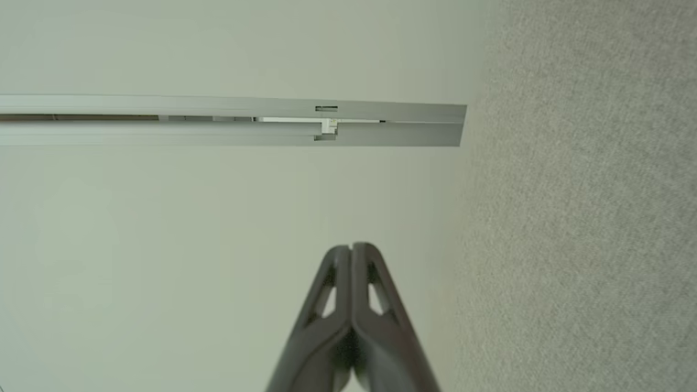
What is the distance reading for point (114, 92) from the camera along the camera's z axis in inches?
27.11

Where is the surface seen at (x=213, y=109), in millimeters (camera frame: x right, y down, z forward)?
(-211, -135, 709)

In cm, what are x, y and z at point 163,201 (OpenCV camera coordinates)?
(-32.9, 1.2, 79.2)

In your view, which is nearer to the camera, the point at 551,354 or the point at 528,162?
the point at 551,354

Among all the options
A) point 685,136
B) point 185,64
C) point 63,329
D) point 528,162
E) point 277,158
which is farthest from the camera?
point 63,329

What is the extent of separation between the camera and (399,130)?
75.5 cm

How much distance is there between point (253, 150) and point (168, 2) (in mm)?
249

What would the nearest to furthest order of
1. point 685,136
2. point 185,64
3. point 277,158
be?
point 685,136 → point 185,64 → point 277,158

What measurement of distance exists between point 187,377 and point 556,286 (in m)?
1.005

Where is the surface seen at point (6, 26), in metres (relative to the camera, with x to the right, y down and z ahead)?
(-0.494, -0.247, 0.637)

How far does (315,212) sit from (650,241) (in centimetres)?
67.0

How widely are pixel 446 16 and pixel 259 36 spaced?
270mm

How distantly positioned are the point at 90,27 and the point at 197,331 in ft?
2.044

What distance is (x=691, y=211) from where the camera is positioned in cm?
16.0

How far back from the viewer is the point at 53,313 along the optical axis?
90.6 centimetres

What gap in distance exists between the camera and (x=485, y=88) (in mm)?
364

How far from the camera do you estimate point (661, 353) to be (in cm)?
17.0

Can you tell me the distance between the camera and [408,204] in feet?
2.720

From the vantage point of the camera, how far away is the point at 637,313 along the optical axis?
18.2cm

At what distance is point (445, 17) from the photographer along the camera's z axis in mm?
662

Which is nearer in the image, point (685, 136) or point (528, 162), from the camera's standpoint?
point (685, 136)

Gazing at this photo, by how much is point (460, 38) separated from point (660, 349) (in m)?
0.587

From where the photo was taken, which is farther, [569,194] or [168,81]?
[168,81]
